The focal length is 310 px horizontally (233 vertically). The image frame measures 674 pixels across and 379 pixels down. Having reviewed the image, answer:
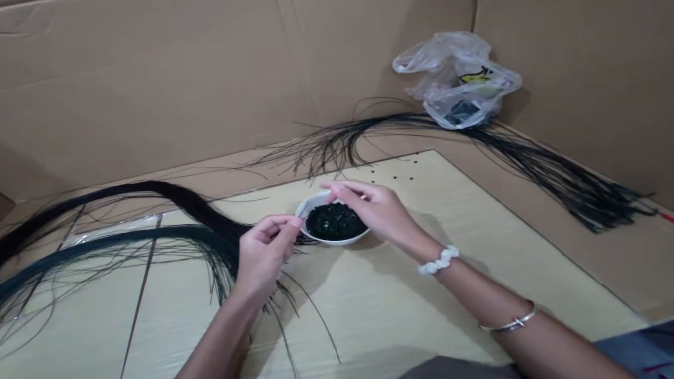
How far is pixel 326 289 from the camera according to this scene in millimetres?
429

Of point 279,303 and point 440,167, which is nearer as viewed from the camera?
point 279,303

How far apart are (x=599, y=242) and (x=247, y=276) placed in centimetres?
43.0

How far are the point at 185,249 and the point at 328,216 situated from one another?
0.776ft

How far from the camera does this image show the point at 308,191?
0.564 m

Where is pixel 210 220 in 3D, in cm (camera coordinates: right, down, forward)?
(-21.7, 6.8, 52.8)

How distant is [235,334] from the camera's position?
33.8 cm

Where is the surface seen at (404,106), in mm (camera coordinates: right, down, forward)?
(154, -259, 712)

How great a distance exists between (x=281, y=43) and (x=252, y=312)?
0.558m

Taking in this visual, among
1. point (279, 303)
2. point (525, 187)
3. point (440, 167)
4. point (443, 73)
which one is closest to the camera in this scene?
point (279, 303)

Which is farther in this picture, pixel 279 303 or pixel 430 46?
pixel 430 46

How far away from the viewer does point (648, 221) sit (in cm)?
45.7

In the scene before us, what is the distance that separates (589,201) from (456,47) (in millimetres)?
372

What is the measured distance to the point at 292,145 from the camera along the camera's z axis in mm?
687

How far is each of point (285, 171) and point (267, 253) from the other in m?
0.287

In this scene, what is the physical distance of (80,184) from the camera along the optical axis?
662mm

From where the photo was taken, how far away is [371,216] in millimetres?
363

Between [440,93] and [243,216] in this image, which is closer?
[243,216]

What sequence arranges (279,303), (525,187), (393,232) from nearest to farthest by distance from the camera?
(393,232), (279,303), (525,187)

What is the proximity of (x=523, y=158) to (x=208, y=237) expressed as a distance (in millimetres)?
566

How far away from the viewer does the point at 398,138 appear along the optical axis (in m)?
0.665

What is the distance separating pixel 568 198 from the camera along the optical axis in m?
0.490

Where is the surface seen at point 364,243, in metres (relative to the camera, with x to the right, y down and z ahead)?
(0.036, 0.099, 0.479)
